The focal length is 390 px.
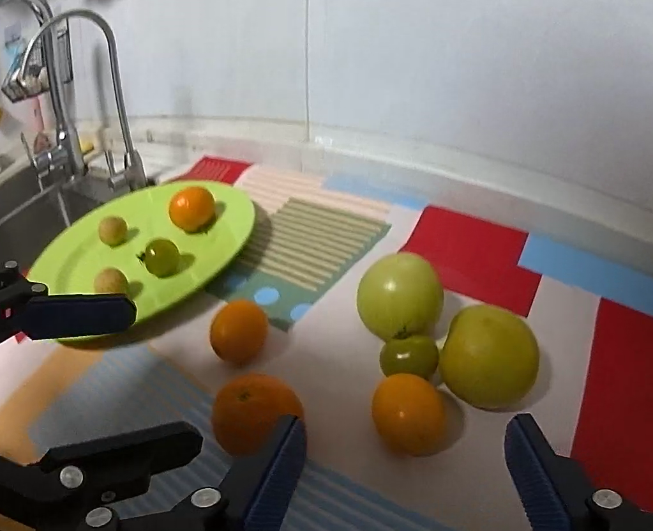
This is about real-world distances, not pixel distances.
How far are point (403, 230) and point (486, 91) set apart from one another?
0.428 ft

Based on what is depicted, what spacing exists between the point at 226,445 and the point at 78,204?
0.523 metres

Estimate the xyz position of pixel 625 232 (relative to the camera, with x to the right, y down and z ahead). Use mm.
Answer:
(219, -32, 231)

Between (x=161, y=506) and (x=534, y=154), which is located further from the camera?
(x=534, y=154)

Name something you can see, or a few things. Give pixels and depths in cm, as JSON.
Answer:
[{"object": "green plate", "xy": [223, 236], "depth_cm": 30.1}]

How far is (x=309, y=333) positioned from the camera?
228mm

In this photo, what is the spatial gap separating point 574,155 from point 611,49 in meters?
0.091

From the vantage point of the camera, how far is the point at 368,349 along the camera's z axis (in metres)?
0.215

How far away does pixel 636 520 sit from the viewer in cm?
4.7

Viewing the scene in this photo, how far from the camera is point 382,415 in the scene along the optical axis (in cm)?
15.7

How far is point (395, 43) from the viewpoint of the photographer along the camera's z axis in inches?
11.36

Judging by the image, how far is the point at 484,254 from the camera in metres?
0.271

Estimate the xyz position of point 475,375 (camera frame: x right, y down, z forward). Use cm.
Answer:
(6.4, 4.8, 15.7)

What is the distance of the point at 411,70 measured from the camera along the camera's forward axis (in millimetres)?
294

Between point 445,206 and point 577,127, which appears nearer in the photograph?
point 577,127

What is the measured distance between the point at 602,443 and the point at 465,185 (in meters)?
0.220

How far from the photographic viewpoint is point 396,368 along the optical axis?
7.16 inches

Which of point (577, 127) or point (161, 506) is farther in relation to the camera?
point (577, 127)
